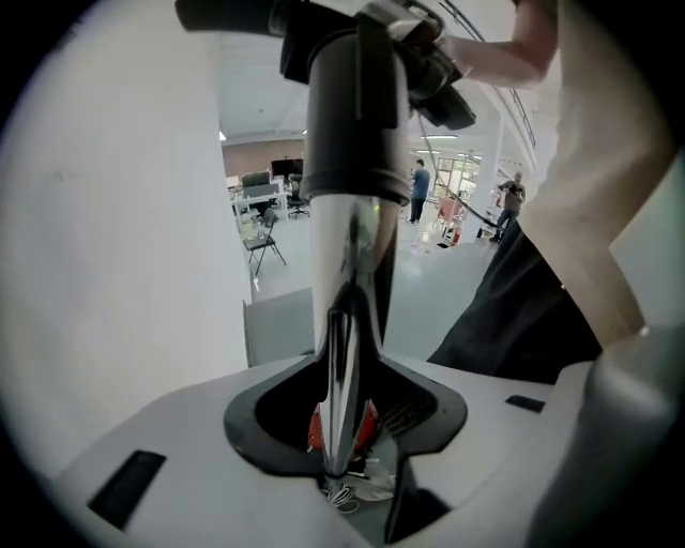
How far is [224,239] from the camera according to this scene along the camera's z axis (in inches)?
43.05

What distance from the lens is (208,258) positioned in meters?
0.685

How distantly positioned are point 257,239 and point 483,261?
10.886ft

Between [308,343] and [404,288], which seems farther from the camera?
[404,288]

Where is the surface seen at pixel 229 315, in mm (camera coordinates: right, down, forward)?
(-649, 234, 789)

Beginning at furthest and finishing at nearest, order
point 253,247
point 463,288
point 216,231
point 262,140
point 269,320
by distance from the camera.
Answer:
point 262,140 → point 253,247 → point 463,288 → point 269,320 → point 216,231

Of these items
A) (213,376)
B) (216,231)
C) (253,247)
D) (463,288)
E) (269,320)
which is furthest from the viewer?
(253,247)

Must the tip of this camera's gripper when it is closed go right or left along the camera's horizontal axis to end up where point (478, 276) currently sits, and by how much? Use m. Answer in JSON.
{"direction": "right", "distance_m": 1.705}

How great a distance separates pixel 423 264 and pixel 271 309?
1.778 m

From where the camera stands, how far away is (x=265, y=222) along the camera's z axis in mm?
2046

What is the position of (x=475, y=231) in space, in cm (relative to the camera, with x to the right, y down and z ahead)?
(224.7, -72.5, 226.6)

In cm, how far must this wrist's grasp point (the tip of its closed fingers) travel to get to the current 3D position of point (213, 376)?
59.8

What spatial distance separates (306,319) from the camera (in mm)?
1176

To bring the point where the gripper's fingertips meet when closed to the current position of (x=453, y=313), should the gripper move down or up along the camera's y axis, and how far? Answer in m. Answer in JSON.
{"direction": "down", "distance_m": 0.302}

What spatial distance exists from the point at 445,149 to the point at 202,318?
5268mm

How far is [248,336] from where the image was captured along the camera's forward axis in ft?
3.353

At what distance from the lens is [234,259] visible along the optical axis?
1.333m

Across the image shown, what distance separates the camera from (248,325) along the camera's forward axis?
43.26 inches

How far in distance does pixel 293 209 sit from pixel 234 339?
402.3 cm

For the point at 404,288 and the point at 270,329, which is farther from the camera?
the point at 404,288

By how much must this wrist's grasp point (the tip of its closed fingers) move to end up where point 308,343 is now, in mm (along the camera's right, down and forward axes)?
(-243, 407, 904)

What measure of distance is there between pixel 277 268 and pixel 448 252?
2.522 m

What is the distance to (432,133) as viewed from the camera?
2.873 m

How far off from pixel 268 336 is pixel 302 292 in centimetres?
49.5

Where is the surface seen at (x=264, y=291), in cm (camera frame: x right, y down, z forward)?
(-91.6, 20.4, 175.2)

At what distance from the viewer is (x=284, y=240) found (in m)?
2.861

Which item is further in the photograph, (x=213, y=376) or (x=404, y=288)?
(x=404, y=288)
